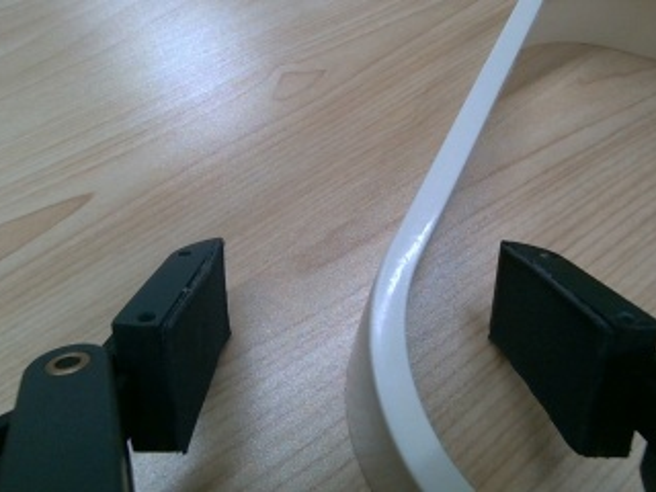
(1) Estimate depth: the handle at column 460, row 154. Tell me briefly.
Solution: 0.093m from the camera.
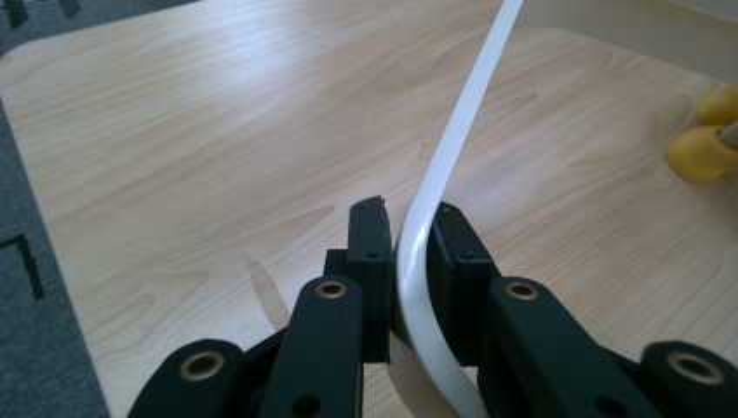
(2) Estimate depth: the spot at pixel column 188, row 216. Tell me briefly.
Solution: 0.196m from the camera.
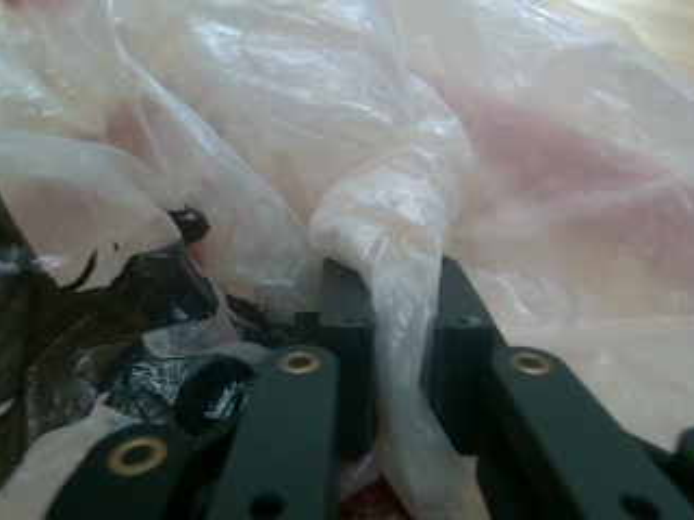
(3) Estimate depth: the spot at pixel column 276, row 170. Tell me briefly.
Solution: 0.134m from the camera.
